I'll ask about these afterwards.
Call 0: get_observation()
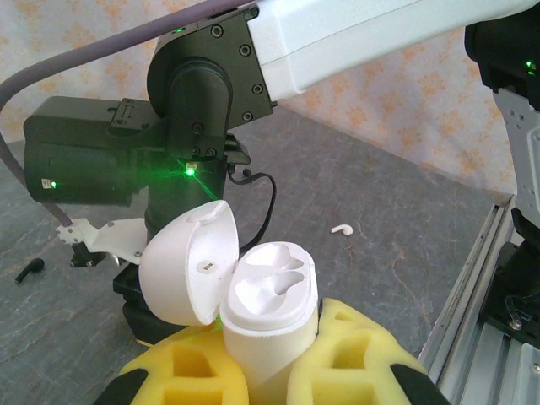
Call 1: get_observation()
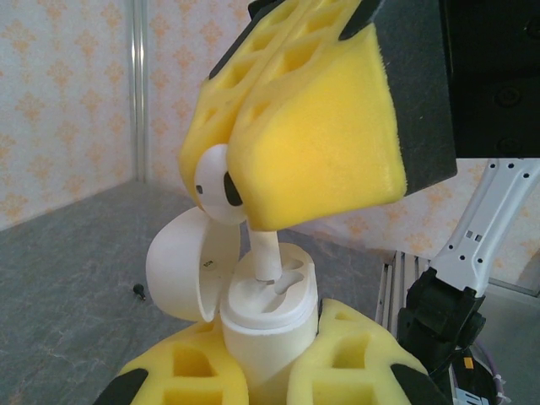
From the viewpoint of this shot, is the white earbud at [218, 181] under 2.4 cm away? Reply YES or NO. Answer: NO
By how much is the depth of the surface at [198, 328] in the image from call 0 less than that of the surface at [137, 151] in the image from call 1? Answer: 85.6 cm
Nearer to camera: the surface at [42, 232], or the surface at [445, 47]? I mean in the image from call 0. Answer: the surface at [42, 232]
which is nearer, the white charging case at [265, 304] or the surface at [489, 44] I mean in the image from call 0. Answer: the white charging case at [265, 304]
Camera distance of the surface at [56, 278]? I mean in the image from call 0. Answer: 36.9 cm
